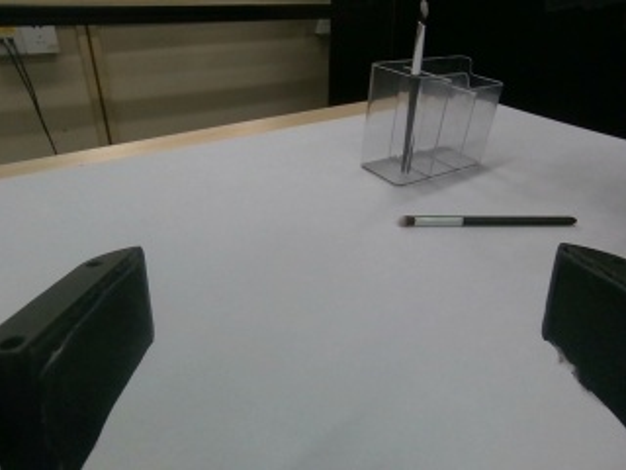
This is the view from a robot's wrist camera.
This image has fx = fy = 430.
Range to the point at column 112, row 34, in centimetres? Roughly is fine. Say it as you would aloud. one hundred thirty-two centimetres
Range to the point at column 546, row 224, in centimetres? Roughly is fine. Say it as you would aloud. thirty-five centimetres
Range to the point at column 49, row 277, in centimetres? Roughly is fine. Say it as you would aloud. twenty-six centimetres
